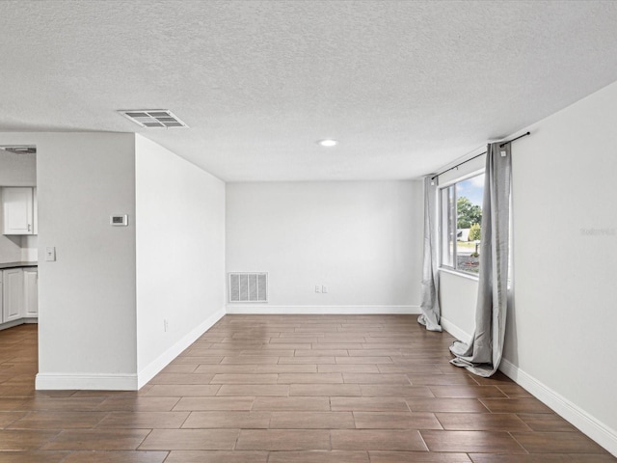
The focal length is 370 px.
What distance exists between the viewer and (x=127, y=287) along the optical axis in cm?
332

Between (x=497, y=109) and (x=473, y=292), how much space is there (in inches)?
92.0

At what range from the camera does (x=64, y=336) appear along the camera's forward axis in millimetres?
3320

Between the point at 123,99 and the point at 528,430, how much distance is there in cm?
358

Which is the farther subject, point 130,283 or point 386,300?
point 386,300

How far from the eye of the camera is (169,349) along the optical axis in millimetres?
4000

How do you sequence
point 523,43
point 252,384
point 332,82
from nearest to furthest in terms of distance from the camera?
point 523,43, point 332,82, point 252,384

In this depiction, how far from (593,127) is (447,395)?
2.31m

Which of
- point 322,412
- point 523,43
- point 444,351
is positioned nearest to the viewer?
point 523,43

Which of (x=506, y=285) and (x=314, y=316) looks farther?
(x=314, y=316)

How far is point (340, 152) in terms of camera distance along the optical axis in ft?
13.7

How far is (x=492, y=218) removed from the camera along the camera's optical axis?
359cm

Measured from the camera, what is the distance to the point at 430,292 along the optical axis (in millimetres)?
5676

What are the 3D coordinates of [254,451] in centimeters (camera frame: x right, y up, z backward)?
(-34, -139, -234)

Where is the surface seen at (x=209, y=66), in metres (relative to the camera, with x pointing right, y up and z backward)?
(-0.53, 0.89, -1.99)

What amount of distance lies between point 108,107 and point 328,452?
277 centimetres

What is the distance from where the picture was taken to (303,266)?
252 inches

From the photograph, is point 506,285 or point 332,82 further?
point 506,285

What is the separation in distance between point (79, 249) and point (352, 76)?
2813mm

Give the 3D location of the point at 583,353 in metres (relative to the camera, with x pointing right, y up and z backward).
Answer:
(1.90, -0.84, -2.56)

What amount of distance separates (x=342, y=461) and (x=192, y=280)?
315 cm

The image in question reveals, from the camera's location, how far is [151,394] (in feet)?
10.5

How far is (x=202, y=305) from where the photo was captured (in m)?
5.22
